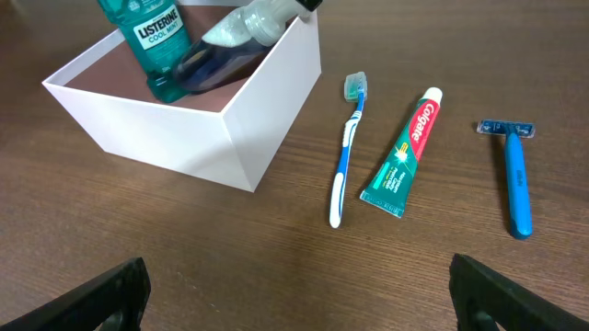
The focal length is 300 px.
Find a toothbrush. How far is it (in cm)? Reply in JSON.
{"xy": [356, 84], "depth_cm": 32.5}
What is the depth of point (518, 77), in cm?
31.6
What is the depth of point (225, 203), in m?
0.265
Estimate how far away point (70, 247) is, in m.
0.258
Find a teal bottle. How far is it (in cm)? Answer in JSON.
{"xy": [148, 19], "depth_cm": 30.9}
